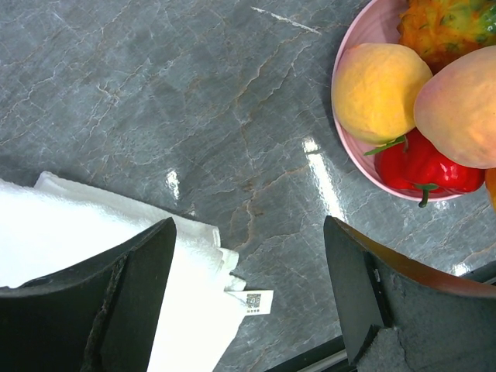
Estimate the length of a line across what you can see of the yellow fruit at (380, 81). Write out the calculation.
Actual size: about 7.3 cm
Endpoints: (360, 140), (394, 44)
Apparent size = sqrt((394 - 360)^2 + (140 - 44)^2) = 102 px
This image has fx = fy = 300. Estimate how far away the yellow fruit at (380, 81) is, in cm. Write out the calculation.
Depth = focal length * actual size / apparent size = 300 * 7.3 / 102 = 21.5 cm
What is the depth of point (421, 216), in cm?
31.5
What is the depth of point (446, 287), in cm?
6.7
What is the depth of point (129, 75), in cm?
26.2
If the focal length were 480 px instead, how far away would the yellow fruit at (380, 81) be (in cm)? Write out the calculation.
Depth = focal length * actual size / apparent size = 480 * 7.3 / 102 = 34.4 cm
